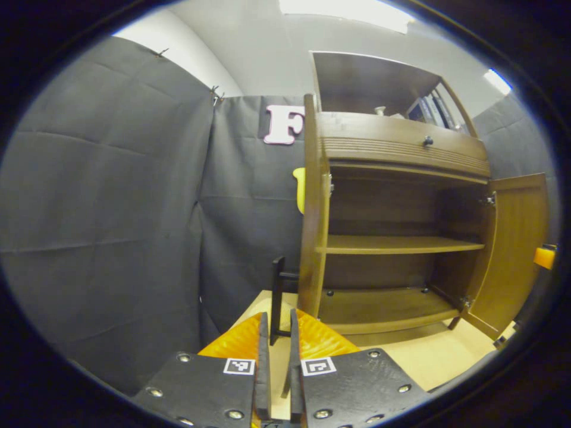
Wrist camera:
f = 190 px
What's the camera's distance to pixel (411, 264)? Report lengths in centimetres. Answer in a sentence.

The distance between the lens and pixel (411, 264) is 70.3 centimetres.

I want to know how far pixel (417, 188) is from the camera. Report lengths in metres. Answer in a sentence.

The z-distance from the camera to pixel (417, 188) is 0.665 metres.

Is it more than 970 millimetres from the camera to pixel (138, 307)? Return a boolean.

false

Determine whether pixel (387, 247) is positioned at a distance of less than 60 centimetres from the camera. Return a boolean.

true

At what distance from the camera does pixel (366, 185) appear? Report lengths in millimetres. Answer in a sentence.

From where the picture was taken, pixel (366, 185) is about 710 millimetres away.

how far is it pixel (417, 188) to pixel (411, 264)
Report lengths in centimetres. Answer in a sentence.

Pixel (411, 264) lies at a distance from pixel (417, 188) of about 38.4 centimetres.

